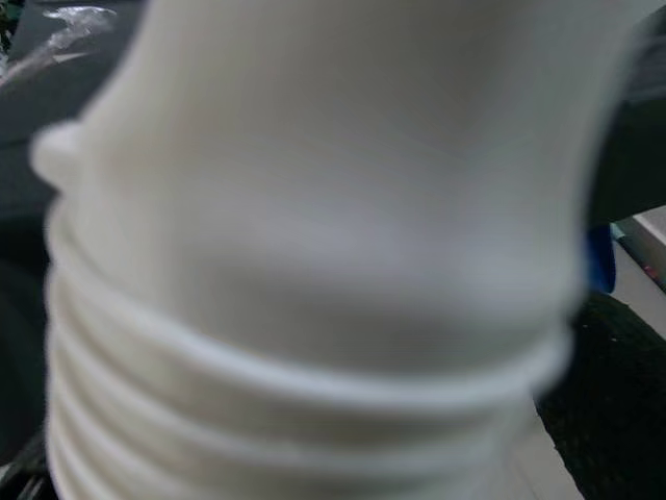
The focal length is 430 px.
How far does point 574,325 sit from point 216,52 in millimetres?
88

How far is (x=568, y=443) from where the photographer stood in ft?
0.24

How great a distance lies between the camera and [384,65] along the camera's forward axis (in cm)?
8.2

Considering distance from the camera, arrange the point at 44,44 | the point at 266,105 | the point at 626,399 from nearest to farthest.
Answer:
the point at 626,399
the point at 266,105
the point at 44,44

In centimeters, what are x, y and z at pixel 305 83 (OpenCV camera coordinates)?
(-0.6, -3.2, 8.2)

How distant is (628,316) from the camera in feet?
0.24

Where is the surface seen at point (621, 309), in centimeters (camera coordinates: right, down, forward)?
(5.0, 1.0, 7.6)

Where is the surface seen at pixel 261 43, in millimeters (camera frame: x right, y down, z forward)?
(-15, -40, 83)

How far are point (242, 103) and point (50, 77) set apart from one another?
283 millimetres

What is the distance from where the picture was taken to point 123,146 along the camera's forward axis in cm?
8.9

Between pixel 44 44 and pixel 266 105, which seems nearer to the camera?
pixel 266 105

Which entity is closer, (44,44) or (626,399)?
(626,399)

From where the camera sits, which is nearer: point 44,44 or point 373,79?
point 373,79

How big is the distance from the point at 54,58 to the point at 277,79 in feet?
1.02

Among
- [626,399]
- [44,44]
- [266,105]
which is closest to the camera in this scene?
[626,399]

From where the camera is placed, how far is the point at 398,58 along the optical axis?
8.2cm

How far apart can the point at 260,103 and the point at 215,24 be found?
20 millimetres

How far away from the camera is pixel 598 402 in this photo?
0.225 ft

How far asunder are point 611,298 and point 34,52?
0.39m

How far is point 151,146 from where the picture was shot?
0.281 ft

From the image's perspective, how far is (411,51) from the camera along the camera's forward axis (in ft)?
0.27

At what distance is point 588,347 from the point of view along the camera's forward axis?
73mm
